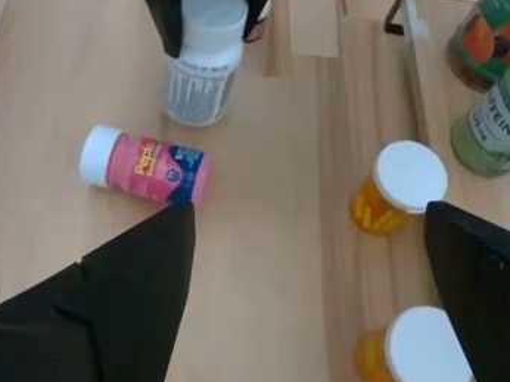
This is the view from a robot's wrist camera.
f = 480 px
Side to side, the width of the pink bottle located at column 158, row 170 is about 0.036 m.
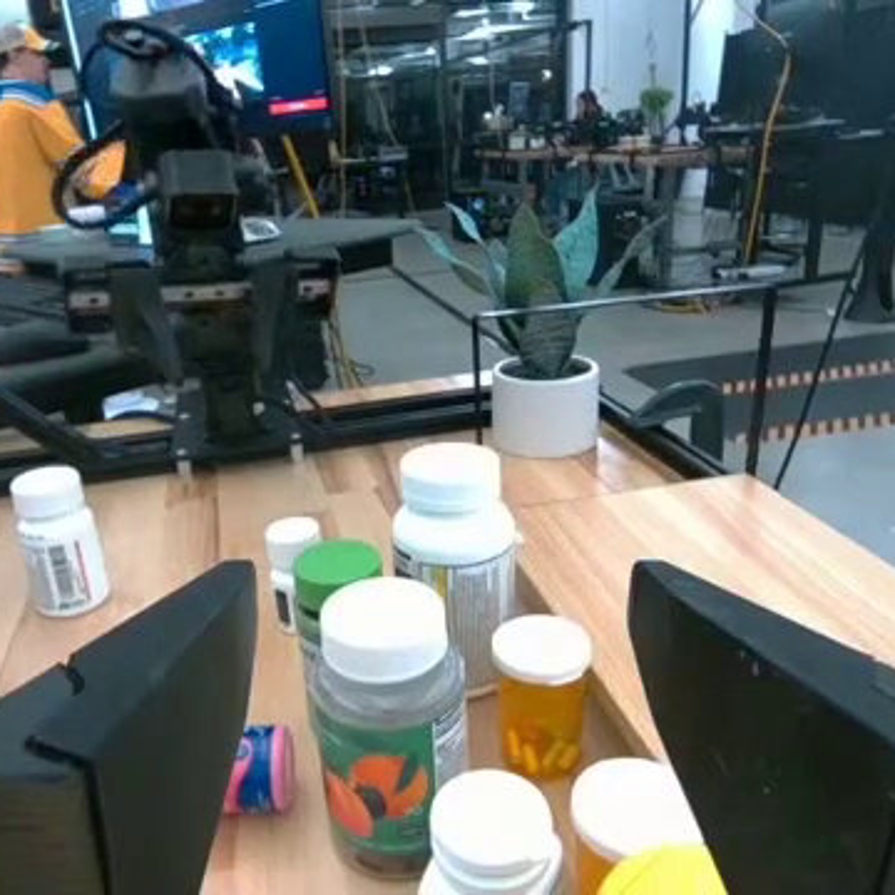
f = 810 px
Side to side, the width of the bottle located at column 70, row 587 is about 0.046 m.
